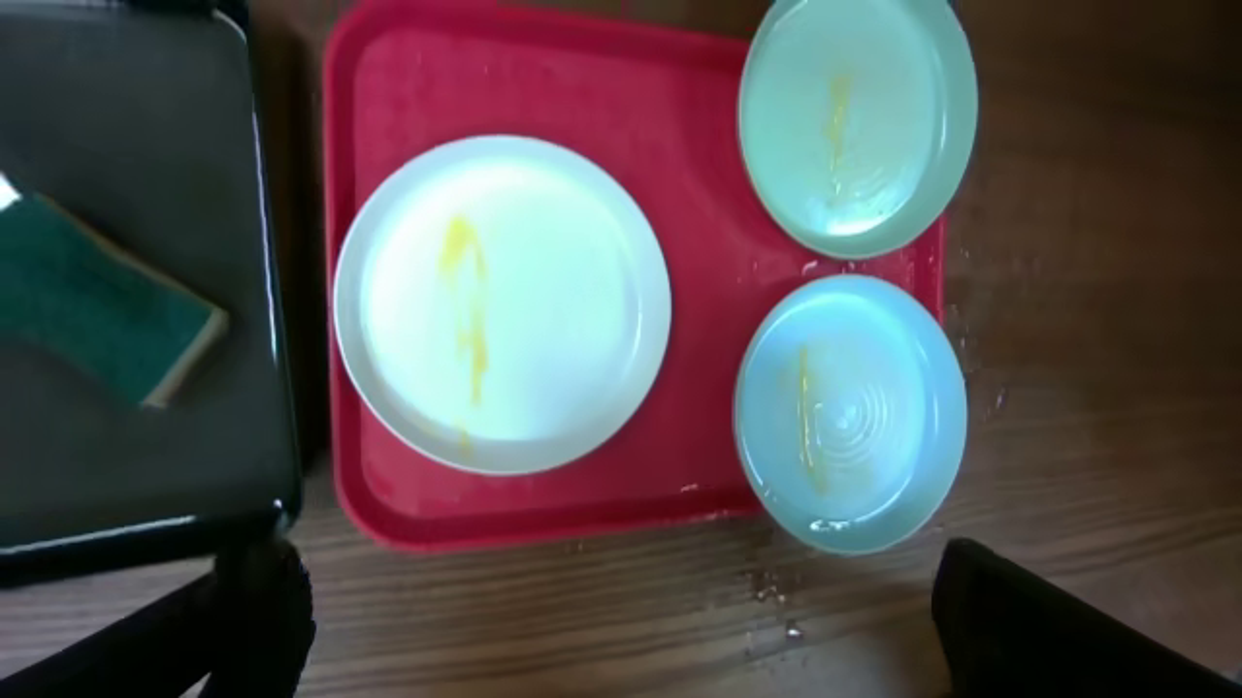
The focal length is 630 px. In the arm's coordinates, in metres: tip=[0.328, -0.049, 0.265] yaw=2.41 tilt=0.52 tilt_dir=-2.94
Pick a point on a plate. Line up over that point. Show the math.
Plate: at (501, 303)
Going straight down, the gripper lands at: (463, 388)
Offset right in the image ≈ 0.022 m
Offset up in the image ≈ 0.048 m
Image right, in the arm's axes = (cos(yaw), sin(yaw)) = (cos(2.41), sin(2.41)) = (-0.744, 0.668)
Image up, in the arm's axes = (-sin(yaw), cos(yaw)) = (-0.668, -0.744)
Move = offset right · image right + offset up · image up = 0.022 · (-0.744, 0.668) + 0.048 · (-0.668, -0.744) = (-0.048, -0.021) m
New position = tip + move = (0.328, -0.049) + (-0.048, -0.021) = (0.280, -0.070) m
Distance to move = √((-0.048)² + (-0.021)²) = 0.052 m
Lined up before the move (within 0.02 m)? 0.052 ≥ 0.02, so no
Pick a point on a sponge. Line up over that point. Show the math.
Sponge: at (92, 303)
Going straight down, the gripper lands at: (463, 388)
Offset right in the image ≈ -0.162 m
Offset up in the image ≈ 0.044 m
Image right, in the arm's axes = (cos(yaw), sin(yaw)) = (cos(2.41), sin(2.41)) = (-0.744, 0.668)
Image up, in the arm's axes = (-sin(yaw), cos(yaw)) = (-0.668, -0.744)
Move = offset right · image right + offset up · image up = -0.162 · (-0.744, 0.668) + 0.044 · (-0.668, -0.744) = (0.091, -0.141) m
New position = tip + move = (0.328, -0.049) + (0.091, -0.141) = (0.419, -0.190) m
Distance to move = √(0.091² + (-0.141)²) = 0.168 m
Lined up before the move (within 0.02 m)? 0.168 ≥ 0.02, so no
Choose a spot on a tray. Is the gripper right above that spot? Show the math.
Tray: at (455, 70)
Going straight down, the gripper lands at: (463, 388)
Offset right in the image ≈ -0.005 m
Offset up in the image ≈ 0.176 m
Image right, in the arm's axes = (cos(yaw), sin(yaw)) = (cos(2.41), sin(2.41)) = (-0.744, 0.668)
Image up, in the arm's axes = (-sin(yaw), cos(yaw)) = (-0.668, -0.744)
Move = offset right · image right + offset up · image up = -0.005 · (-0.744, 0.668) + 0.176 · (-0.668, -0.744) = (-0.114, -0.134) m
New position = tip + move = (0.328, -0.049) + (-0.114, -0.134) = (0.214, -0.183) m
Distance to move = √((-0.114)² + (-0.134)²) = 0.176 m
Lined up (within 0.02 m)? 0.176 ≥ 0.02, so no
